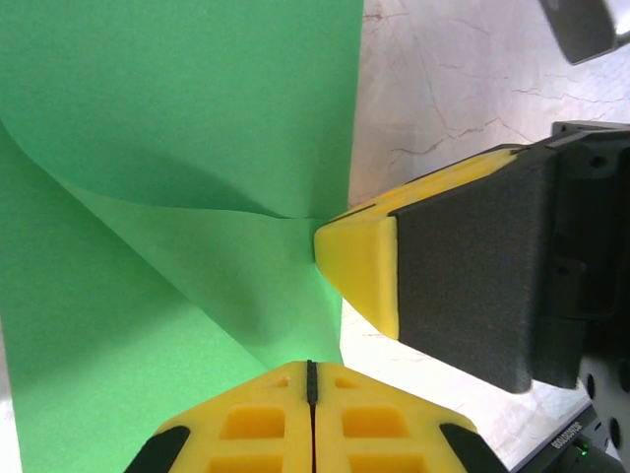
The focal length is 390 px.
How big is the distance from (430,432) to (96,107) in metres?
0.095

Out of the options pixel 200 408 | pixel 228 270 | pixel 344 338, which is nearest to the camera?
pixel 200 408

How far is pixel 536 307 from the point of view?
0.295ft

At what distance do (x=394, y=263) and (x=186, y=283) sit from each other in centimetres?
5.7

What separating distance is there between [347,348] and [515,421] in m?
0.192

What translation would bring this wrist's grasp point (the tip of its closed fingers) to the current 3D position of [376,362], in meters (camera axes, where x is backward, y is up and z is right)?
(-0.073, -0.018, 0.028)

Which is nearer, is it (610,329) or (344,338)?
(610,329)

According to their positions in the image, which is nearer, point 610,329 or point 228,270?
point 610,329

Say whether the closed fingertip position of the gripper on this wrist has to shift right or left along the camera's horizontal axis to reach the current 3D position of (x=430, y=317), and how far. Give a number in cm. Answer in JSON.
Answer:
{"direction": "right", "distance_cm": 3.0}

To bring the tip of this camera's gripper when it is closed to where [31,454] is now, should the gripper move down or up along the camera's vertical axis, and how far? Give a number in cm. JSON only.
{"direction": "down", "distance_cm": 1.9}

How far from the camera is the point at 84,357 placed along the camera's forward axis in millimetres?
98

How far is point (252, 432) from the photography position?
0.239 ft

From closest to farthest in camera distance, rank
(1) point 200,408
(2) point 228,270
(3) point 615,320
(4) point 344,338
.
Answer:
(1) point 200,408 < (3) point 615,320 < (2) point 228,270 < (4) point 344,338

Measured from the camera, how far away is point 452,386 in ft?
0.681

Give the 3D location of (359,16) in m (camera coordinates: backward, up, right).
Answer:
(-0.122, 0.071, 0.016)

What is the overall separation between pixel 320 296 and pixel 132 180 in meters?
0.073

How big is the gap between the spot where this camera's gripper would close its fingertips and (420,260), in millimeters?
40

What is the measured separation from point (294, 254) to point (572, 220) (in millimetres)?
77

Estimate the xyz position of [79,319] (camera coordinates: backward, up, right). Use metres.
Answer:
(-0.096, -0.020, -0.057)

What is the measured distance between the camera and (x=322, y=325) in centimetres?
14.2

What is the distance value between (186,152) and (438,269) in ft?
0.233

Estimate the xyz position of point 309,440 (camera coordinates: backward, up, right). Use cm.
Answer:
(-6.0, -3.2, 0.0)

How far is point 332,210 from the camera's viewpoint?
0.436 ft

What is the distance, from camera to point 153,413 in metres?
0.112

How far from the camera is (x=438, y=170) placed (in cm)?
13.1

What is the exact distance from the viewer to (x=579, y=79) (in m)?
0.212
